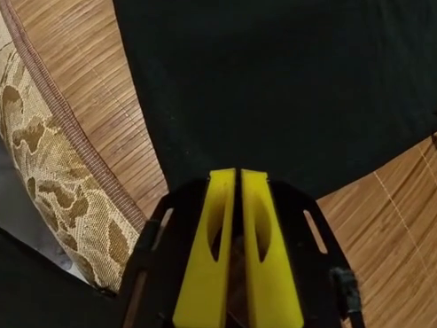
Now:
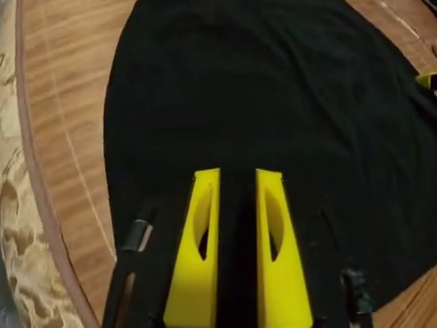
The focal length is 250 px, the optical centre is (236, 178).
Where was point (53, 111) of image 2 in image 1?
[41, 7]
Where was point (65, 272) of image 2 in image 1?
[81, 147]
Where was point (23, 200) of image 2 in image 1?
[26, 95]
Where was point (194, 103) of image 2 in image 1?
out of view
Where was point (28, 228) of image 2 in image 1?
[36, 119]
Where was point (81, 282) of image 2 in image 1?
[99, 151]
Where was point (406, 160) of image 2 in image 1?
[413, 13]
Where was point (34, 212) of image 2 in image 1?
[39, 101]
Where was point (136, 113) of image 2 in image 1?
out of view
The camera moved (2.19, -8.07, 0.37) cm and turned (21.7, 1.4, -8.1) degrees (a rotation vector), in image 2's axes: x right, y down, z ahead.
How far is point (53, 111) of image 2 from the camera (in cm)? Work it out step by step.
Match in image 1: (41, 7)
Lens distortion: too large to triangulate
Depth ≈ 33.0 cm
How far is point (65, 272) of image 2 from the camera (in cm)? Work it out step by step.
Match in image 1: (81, 147)
Lens distortion: too large to triangulate
Depth ≈ 25.4 cm
